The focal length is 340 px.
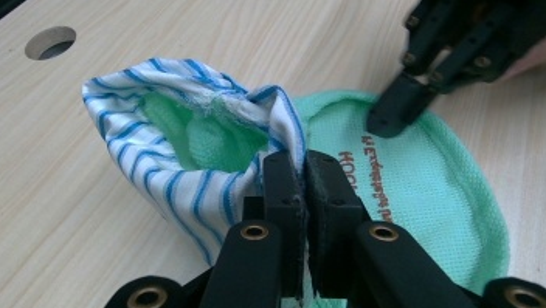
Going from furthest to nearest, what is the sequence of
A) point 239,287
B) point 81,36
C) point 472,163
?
1. point 81,36
2. point 472,163
3. point 239,287

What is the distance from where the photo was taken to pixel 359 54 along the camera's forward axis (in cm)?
28.3

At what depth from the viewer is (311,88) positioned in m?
0.266

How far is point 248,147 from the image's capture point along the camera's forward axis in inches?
5.66

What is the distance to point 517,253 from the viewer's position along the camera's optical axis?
0.622 feet

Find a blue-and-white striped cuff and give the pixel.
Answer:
[174, 149]

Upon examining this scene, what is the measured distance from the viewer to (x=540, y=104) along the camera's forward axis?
243 millimetres

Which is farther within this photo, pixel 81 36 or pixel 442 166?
pixel 81 36

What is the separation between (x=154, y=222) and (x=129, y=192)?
0.031 meters

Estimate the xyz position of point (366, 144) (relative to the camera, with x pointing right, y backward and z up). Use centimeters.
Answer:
(6.5, -23.5, 0.6)

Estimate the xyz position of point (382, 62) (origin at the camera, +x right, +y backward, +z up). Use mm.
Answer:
(89, -277, 75)

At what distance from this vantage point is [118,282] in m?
0.194

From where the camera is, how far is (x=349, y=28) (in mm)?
302

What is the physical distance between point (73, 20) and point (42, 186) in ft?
0.640

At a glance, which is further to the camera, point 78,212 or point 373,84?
point 373,84

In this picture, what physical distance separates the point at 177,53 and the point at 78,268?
190 mm

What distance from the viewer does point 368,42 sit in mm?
291

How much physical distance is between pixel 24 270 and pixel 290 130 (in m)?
0.200
